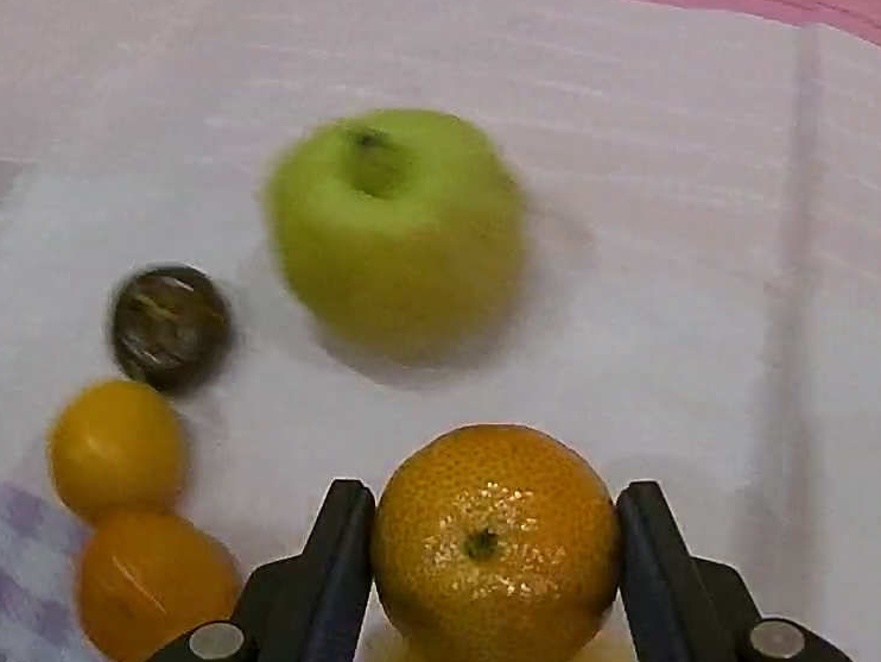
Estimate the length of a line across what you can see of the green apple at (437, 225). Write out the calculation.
Physical size: about 6.0 cm
Endpoints: (280, 265), (523, 204)
Size in pixels = sqrt((523 - 280)^2 + (265 - 204)^2) = 251 px
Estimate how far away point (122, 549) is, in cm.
14.7
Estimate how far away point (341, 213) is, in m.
0.156
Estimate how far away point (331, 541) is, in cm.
9.8
